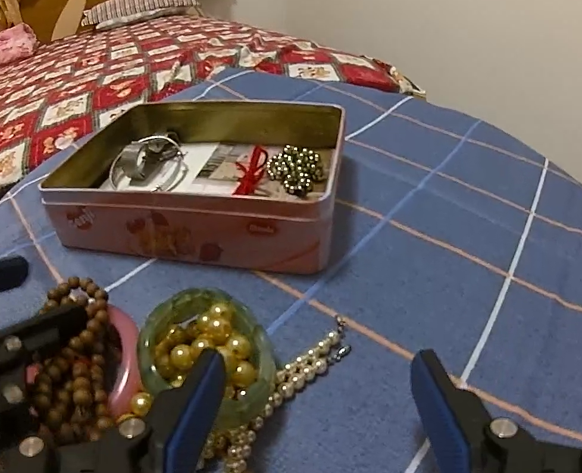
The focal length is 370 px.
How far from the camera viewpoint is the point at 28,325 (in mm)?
116

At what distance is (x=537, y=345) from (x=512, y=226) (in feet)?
0.357

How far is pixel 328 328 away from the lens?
17.7cm

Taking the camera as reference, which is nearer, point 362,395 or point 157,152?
point 362,395

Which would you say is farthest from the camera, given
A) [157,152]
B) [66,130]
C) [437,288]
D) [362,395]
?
[66,130]

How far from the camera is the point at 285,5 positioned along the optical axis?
219.5cm

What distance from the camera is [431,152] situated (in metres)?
0.323

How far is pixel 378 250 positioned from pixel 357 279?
0.029m

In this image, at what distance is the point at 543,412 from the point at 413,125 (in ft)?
1.028

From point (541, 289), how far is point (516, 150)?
20.6 cm

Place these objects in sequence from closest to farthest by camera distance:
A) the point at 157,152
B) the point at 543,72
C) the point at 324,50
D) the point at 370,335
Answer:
1. the point at 370,335
2. the point at 157,152
3. the point at 324,50
4. the point at 543,72

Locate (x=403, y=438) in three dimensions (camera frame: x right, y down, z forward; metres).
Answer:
(0.046, 0.084, 0.130)

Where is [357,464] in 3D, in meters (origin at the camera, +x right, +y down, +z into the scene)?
(0.025, 0.090, 0.123)

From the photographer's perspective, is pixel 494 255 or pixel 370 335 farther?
pixel 494 255

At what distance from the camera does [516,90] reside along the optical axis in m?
1.093

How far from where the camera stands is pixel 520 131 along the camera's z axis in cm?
114.8

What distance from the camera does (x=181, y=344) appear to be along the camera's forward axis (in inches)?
5.41

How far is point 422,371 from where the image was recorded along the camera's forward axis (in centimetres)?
10.0

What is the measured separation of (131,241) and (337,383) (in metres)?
0.147

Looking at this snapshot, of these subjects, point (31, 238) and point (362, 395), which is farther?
point (31, 238)

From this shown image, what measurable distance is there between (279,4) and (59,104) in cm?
224.9

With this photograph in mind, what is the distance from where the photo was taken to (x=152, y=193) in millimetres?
188

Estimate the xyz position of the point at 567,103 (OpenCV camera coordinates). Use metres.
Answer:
(0.929, -0.480, 0.921)
